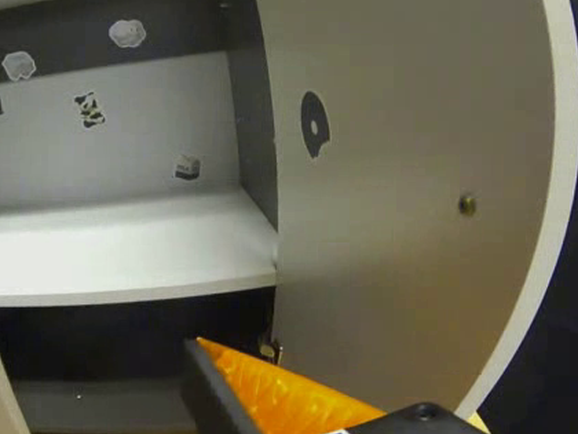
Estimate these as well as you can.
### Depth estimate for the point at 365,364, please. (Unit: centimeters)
21.6 cm, roughly.

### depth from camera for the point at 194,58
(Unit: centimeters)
Estimated at 53.0 cm.

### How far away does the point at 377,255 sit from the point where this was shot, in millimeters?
202 mm or so.

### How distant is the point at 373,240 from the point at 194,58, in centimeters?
Estimated: 43.4 cm.

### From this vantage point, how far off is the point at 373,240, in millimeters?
205 mm.

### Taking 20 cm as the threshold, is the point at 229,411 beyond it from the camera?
No.

